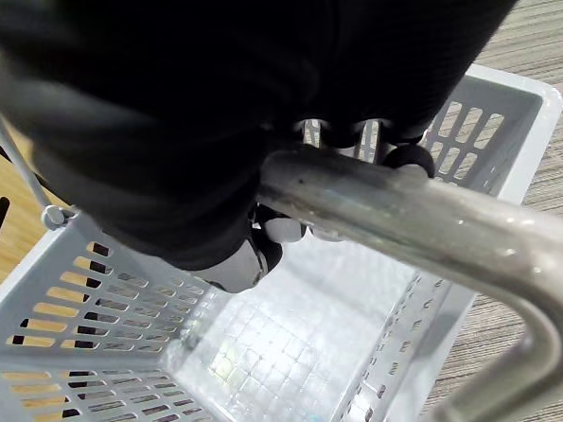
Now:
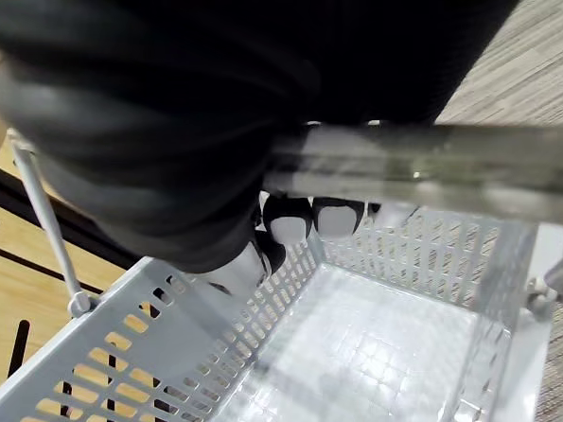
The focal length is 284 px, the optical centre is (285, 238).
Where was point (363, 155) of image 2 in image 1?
moved
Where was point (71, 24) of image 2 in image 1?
on the gripper
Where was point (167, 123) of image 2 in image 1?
on the gripper
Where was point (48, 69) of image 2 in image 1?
on the gripper
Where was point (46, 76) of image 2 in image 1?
on the gripper
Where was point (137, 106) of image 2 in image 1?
on the gripper
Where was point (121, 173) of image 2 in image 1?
on the gripper
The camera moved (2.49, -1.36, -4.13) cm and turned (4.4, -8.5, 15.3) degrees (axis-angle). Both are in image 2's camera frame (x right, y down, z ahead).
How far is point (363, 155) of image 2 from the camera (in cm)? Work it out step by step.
In image 1: it moved, so can't triangulate
Depth ≈ 6.2 cm
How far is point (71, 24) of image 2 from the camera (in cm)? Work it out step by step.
In image 1: it moves with the camera, so can't triangulate
Depth ≈ 3.7 cm
